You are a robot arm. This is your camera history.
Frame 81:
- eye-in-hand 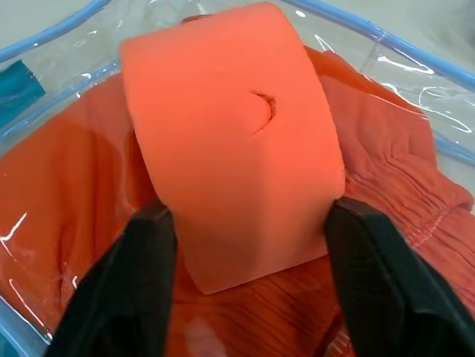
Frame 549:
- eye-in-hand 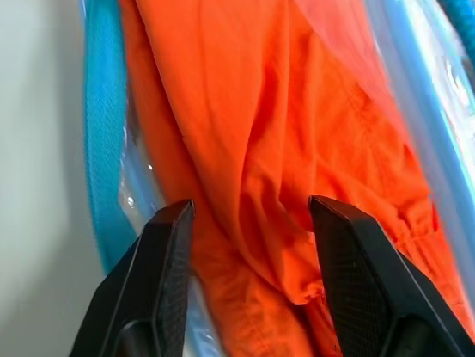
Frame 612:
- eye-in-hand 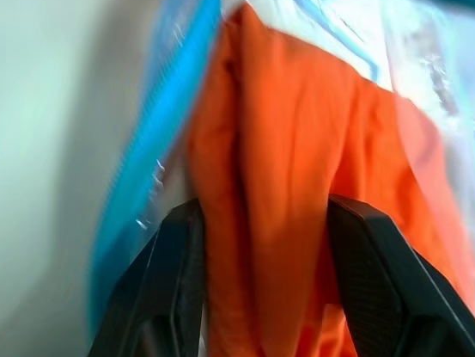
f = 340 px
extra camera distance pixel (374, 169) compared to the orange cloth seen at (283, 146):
0.9 inches
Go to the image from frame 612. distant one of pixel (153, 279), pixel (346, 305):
Pixel (346, 305)
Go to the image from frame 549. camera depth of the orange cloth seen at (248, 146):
4.1 inches
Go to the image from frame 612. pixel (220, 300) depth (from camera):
3.4 inches
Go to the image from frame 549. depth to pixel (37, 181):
3.9 inches
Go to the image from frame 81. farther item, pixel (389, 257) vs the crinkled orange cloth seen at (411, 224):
The crinkled orange cloth seen at (411, 224)
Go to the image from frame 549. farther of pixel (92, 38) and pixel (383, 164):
Pixel (383, 164)
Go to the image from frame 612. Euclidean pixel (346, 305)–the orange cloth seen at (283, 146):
1.7 inches
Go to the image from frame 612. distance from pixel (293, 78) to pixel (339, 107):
0.7 inches
